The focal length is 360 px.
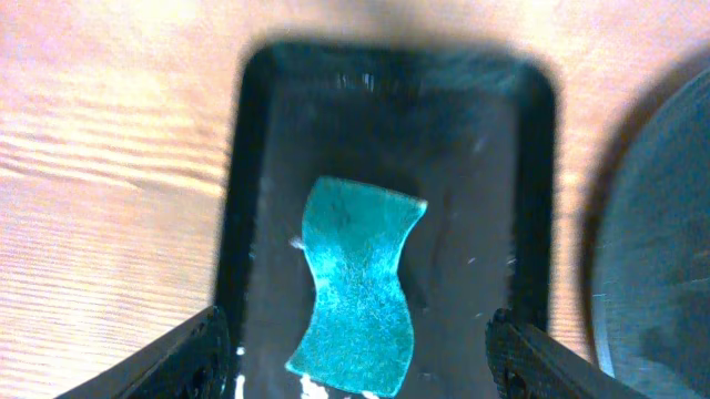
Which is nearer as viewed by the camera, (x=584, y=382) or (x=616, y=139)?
(x=584, y=382)

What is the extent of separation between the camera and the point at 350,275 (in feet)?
0.676

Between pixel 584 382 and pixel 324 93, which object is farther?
pixel 324 93

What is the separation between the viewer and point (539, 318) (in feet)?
0.666

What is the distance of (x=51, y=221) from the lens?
244 millimetres

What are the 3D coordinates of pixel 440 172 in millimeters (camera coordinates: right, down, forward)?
(56, -18, 241)

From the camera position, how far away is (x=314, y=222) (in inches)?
8.28

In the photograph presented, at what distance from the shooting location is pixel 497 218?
0.237 m

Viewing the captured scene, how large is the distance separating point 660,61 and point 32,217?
44.8cm

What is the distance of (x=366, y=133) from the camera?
0.802 ft

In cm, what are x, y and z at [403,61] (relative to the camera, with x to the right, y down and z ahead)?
(3.0, -9.0, 23.5)

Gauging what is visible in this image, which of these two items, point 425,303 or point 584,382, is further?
point 425,303

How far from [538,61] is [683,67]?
101 millimetres

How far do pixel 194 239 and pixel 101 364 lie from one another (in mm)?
100

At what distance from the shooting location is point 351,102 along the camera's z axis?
0.247 m

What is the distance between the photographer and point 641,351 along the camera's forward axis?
225mm

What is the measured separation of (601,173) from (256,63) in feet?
0.778

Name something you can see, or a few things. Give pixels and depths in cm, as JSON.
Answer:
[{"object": "sponge", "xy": [357, 282], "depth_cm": 20.5}]
